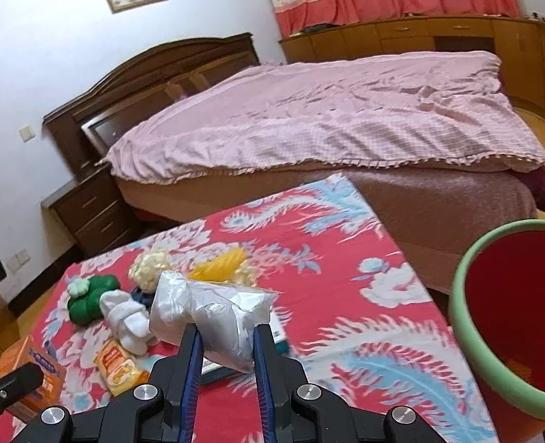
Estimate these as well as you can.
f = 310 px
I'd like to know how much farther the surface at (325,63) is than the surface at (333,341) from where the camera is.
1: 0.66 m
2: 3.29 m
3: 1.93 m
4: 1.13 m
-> 3
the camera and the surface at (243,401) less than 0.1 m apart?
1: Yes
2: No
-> 2
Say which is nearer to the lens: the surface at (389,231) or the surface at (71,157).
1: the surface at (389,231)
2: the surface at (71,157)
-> 1
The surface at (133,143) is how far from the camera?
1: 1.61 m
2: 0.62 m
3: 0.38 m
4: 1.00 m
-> 1
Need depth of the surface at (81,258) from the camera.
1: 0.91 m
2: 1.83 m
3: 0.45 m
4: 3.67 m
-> 2
